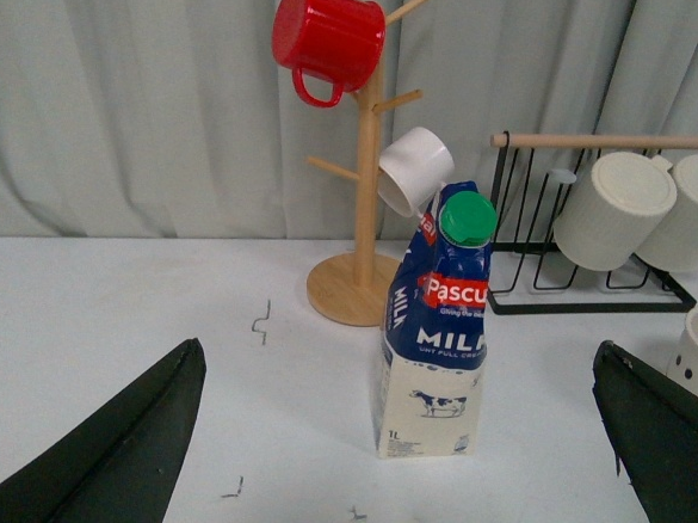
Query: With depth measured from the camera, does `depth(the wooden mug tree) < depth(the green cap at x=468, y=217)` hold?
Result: No.
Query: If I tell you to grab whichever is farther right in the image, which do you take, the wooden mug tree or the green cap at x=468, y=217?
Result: The green cap.
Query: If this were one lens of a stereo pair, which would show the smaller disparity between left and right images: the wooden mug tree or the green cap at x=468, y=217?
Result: The wooden mug tree.
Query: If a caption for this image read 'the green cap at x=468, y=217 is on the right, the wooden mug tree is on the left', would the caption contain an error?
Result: No.
